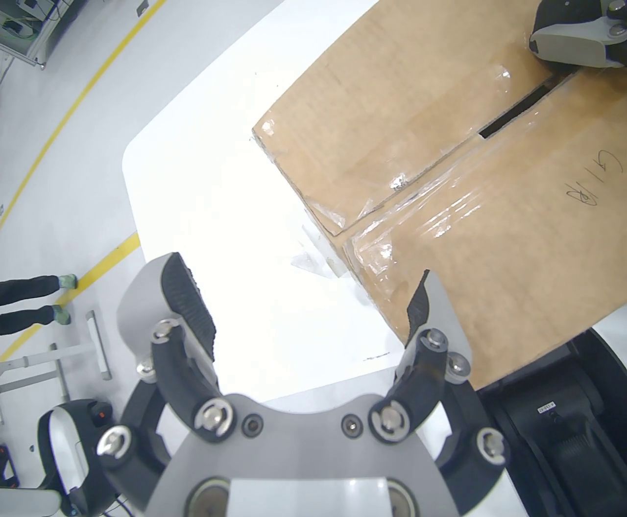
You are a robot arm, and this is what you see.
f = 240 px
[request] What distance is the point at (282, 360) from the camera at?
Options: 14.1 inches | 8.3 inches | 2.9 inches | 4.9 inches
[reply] 14.1 inches
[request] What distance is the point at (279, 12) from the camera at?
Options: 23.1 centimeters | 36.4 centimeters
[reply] 36.4 centimeters
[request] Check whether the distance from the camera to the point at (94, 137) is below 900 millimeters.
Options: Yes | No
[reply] No
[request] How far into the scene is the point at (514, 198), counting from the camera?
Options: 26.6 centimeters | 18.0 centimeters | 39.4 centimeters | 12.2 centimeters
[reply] 12.2 centimeters
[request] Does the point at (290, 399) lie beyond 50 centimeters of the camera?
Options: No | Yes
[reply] No
